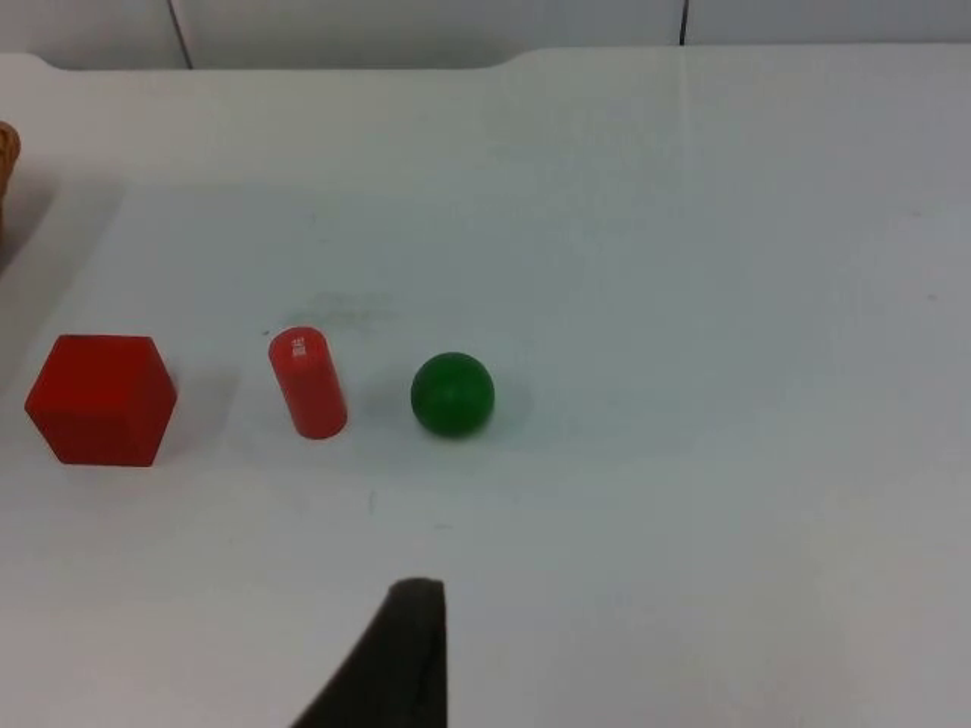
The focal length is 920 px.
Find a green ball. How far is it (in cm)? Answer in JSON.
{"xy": [452, 393], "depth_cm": 46.0}
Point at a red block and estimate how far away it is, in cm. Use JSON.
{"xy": [99, 405], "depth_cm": 44.8}
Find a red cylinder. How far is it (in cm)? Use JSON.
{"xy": [301, 363], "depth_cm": 44.6}
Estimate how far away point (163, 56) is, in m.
0.756
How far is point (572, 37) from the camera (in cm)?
72.7
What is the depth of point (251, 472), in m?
0.476
